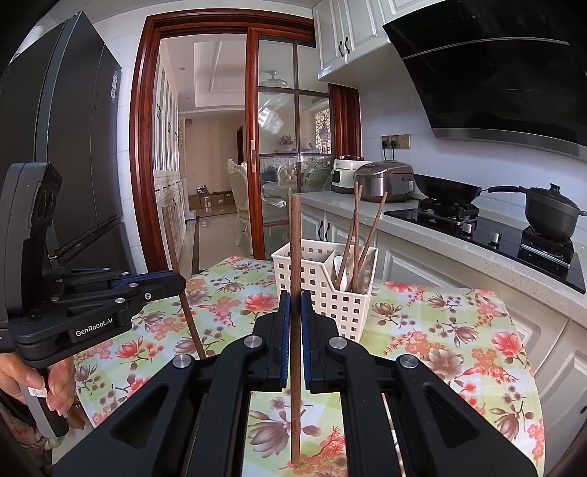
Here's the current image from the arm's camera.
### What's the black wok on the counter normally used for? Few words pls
stir-frying or cooking food

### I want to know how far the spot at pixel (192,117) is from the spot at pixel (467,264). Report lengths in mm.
Somewhere around 5743 millimetres.

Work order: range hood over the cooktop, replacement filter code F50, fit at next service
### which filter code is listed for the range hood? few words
filter code F50

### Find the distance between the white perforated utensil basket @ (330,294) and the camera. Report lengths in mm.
I'd say 317 millimetres.

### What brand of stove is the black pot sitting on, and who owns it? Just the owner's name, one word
Unknown

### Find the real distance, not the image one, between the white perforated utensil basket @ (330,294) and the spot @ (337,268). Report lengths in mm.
Around 57 millimetres, point to point.

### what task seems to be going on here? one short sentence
Chopsticks are being sorted into a white utensil basket using hand-held grippers.

